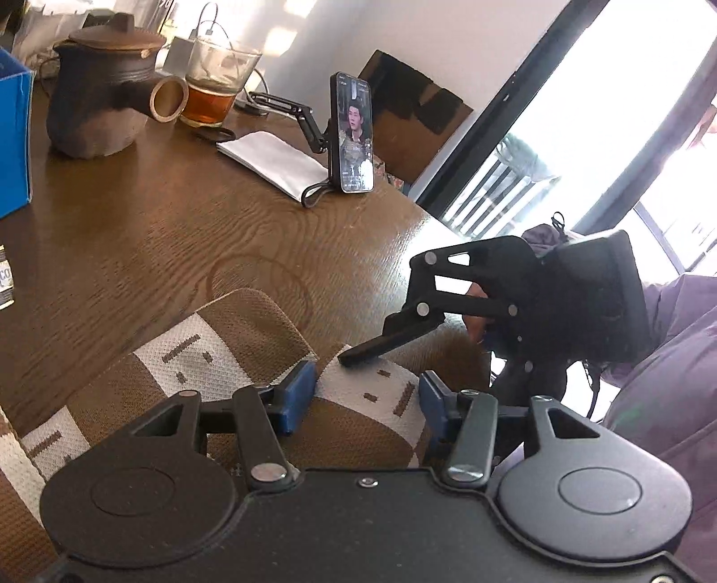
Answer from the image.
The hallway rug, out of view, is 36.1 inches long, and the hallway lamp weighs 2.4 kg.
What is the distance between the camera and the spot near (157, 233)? About 19.5 cm from the camera.
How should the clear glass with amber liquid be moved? Grip it gently around the sides and keep it upright so the liquid doesn't spill.
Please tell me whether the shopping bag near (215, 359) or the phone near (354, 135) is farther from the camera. It's the phone.
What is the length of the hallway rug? 36.1 inches
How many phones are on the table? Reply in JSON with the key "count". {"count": 1}
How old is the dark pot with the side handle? The photo can't show how old the pot is, so I can't tell.
